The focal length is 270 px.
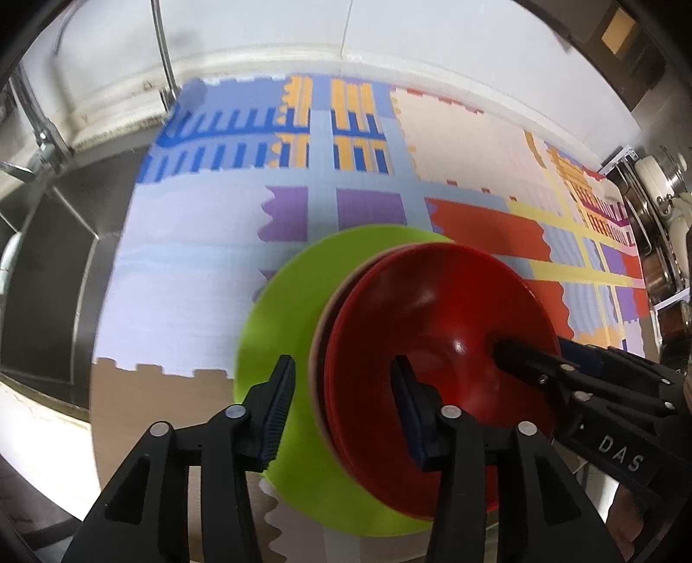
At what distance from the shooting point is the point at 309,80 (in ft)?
0.923

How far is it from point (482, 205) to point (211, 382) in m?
0.309

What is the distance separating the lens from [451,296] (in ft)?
0.445

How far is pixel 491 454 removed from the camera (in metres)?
0.062

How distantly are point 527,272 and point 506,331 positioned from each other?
15.6 centimetres

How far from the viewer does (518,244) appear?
0.246 meters

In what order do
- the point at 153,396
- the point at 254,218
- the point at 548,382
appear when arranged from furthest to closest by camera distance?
the point at 254,218 > the point at 153,396 > the point at 548,382

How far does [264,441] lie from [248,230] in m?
0.171

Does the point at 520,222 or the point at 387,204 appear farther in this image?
the point at 520,222

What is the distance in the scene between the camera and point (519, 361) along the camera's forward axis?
0.110 m

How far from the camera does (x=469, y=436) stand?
0.063 meters

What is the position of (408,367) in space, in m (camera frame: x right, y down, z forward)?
(0.026, 0.029, 0.102)

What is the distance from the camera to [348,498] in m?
0.127

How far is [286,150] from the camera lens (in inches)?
9.32

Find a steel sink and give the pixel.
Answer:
[43, 269]

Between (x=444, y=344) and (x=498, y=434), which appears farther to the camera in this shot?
(x=444, y=344)

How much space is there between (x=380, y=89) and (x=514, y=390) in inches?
15.59

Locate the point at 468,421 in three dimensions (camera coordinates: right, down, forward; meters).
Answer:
(0.039, 0.039, 0.069)

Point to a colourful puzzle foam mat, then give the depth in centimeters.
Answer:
(195, 260), 18.5 centimeters

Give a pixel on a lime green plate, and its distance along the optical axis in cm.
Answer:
(281, 312), 15.8 cm
